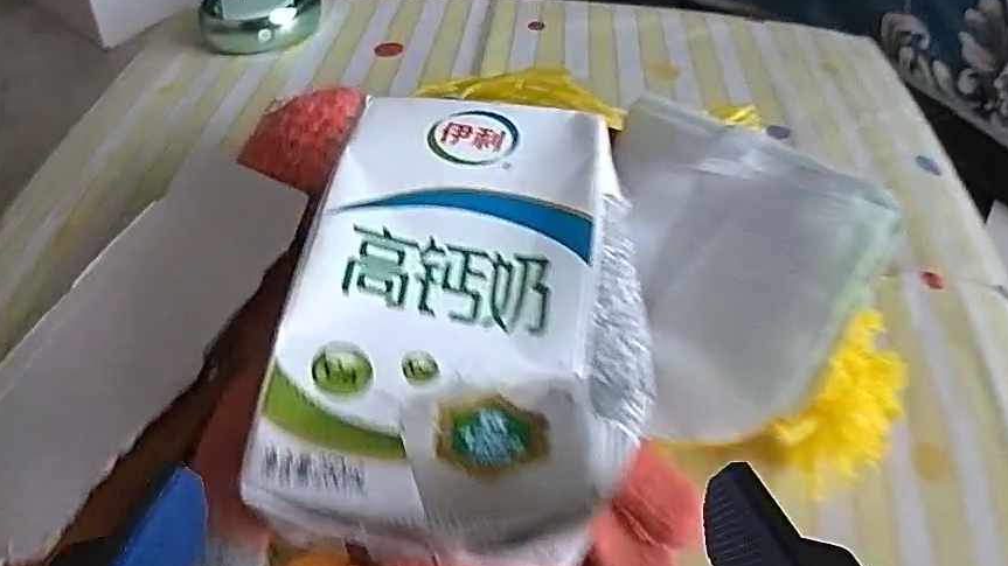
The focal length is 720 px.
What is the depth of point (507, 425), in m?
0.134
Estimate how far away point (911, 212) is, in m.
0.259
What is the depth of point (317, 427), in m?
0.130
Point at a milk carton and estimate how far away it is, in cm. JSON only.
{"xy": [459, 377], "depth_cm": 14.2}
